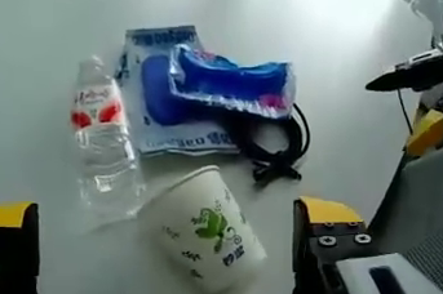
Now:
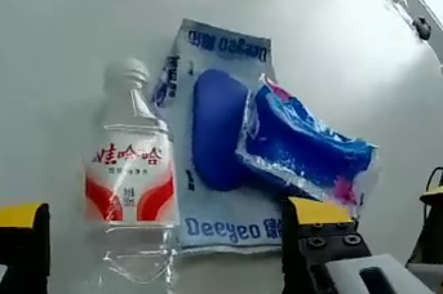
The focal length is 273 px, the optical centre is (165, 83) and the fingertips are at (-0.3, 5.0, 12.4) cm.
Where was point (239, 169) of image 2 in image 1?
[181, 107]
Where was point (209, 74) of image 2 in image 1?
[151, 58]
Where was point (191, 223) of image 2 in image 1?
[149, 142]
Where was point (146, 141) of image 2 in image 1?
[101, 87]
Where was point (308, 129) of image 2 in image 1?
[226, 67]
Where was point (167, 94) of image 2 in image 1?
[123, 77]
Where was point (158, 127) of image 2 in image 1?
[109, 80]
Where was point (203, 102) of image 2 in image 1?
[149, 75]
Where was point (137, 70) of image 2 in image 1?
[95, 60]
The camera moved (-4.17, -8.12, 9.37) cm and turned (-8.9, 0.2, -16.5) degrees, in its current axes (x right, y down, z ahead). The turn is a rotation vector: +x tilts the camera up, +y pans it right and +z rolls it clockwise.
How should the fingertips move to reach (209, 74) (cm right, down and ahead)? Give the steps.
In image 1: (151, 58)
Lens distortion: small
Without the rotation = (151, 58) rotated by (8.9, -0.2, 16.5) degrees = (164, 12)
Shift in y = 12 − 74 = -62 px
Pixels from centre = 12 − 83 = -71 px
Depth = (focal length × move down − pixels from centre × move ahead) / shift = (273 × (-8.12) − (-71) × 9.37) / (-62) = (-2216.76 − (-665.27)) / (-62) = -1551.49 / (-62) = 25.0 cm
Right of the camera = (x − centre x) × depth / focal length = (209 − 165) × 25.0 / 273 = 4.0 cm
Down from the camera = (y − centre y) × depth / focal length = (74 − 83) × 25.0 / 273 = -0.8 cm
From the fingertips = (right, down, depth) − fingertips = (4.0, -0.8, 25.0) − (-0.3, 5.0, 12.4) = (4.3, -5.8, 12.6) cm
Would closing now pinch that exact spot? no
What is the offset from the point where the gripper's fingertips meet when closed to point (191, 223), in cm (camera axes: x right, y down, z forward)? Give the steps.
In image 1: (149, 142)
Lens distortion: too large to triangulate
Depth ≈ 16.0 cm
Right of the camera ≈ 1.7 cm
Down from the camera ≈ 9.1 cm
From the fingertips = (right, down, depth) − fingertips = (1.7, 9.1, 16.0) − (-0.3, 5.0, 12.4) = (2.0, 4.1, 3.6) cm
Would closing now pinch that exact spot? no
